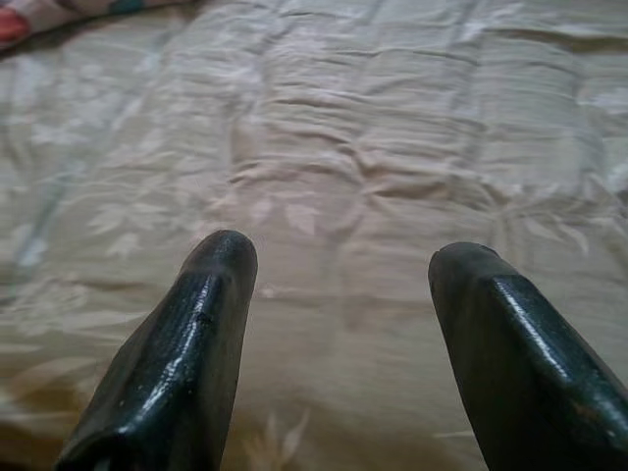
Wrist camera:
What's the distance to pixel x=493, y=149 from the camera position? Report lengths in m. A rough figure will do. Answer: about 0.34 m
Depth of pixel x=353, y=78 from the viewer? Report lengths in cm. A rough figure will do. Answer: about 39 cm
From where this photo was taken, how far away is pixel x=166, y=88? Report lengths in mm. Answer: about 378 mm
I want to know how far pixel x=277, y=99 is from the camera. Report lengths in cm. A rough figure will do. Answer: about 37 cm
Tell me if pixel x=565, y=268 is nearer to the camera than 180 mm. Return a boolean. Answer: false
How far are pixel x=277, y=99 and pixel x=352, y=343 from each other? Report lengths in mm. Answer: about 237 mm
